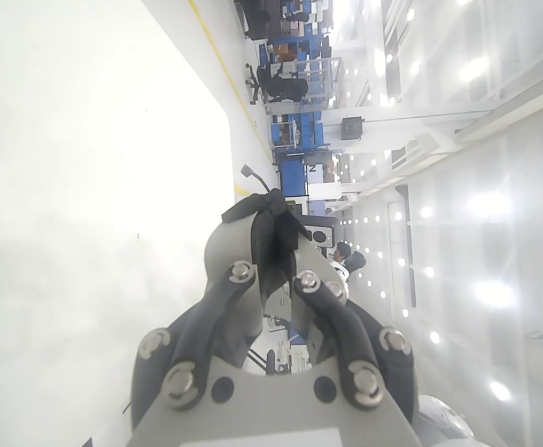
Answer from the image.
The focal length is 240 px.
* **depth of the spot at pixel (381, 32):** 5.64 metres
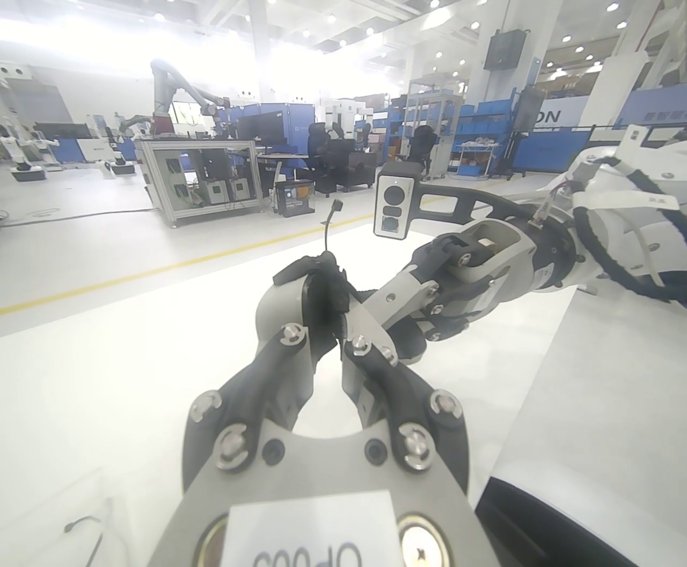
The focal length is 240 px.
* **depth of the spot at pixel (114, 546):** 0.19 metres
